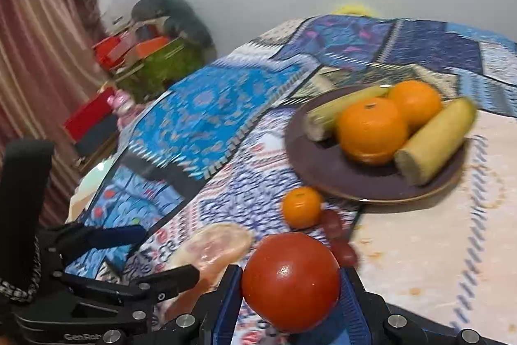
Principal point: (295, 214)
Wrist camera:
1. in camera coordinates (x right, y down, z forward), what is the position of the stuffed toy? use inches.
(-24.5, -15.8, 29.6)
